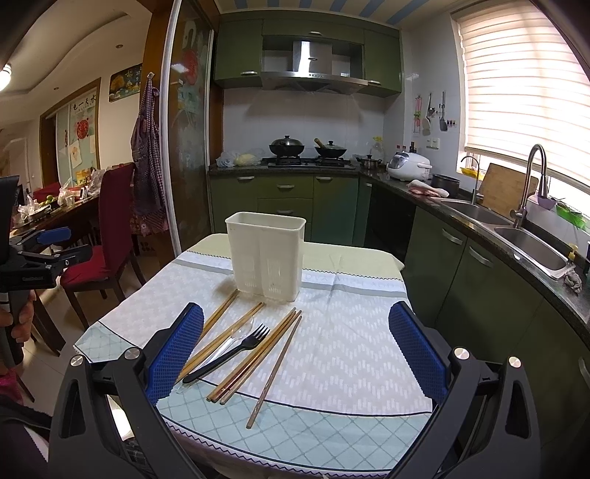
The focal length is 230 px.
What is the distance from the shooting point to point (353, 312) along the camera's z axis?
1.369 ft

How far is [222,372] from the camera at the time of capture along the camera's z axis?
29.0 centimetres

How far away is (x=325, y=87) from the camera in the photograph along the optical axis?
1.794 m

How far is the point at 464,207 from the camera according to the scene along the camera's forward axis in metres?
0.968

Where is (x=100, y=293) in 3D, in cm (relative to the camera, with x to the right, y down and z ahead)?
(-165.0, 42.7, 139.4)

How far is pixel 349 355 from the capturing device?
32.5 centimetres

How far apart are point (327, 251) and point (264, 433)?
0.510 meters

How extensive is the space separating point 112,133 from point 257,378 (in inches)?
125.28

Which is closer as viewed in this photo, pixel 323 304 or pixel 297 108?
pixel 323 304

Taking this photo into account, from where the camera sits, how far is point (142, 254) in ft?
6.620

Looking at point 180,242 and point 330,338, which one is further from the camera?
point 180,242

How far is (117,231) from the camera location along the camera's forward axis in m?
1.019

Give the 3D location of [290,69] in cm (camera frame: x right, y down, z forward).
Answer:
(-2.3, -182.2, 185.4)

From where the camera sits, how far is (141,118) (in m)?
1.013

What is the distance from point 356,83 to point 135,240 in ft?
8.556

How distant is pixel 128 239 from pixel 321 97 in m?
2.196

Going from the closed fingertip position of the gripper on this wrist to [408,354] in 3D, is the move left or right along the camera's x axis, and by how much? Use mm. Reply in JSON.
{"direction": "right", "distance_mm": 52}

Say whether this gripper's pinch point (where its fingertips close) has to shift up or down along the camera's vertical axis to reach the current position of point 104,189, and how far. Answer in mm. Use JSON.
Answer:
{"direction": "up", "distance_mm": 298}

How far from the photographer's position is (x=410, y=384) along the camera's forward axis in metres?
0.260

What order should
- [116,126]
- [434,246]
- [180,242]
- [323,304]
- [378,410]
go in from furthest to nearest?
1. [116,126]
2. [180,242]
3. [434,246]
4. [323,304]
5. [378,410]

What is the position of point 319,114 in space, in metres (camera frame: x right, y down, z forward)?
(0.282, -1.354, 2.099)

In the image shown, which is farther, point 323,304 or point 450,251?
point 450,251

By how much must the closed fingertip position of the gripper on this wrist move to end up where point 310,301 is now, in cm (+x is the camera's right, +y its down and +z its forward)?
(3.4, 8.0, 32.2)

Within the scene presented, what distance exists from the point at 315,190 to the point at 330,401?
5.837ft

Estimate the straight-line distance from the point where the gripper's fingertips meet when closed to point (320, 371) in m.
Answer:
0.232

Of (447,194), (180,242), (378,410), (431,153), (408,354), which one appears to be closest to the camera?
(408,354)

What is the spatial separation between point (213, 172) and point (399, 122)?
5.971ft
